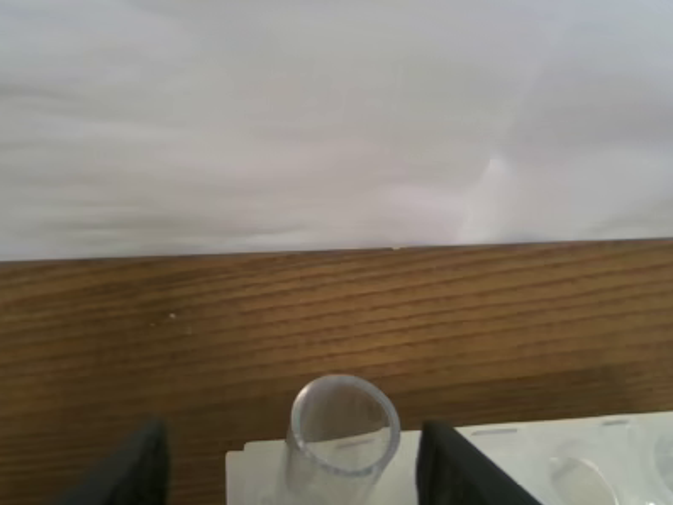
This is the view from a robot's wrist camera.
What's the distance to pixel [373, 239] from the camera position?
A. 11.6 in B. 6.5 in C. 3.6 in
A
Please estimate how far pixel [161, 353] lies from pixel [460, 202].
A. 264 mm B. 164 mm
B
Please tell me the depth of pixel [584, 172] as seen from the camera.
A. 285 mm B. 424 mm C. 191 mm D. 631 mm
A
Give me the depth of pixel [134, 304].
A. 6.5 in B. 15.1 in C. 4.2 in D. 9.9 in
D
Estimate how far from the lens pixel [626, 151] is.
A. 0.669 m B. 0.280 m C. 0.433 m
B
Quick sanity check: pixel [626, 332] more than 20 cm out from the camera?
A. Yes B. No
A
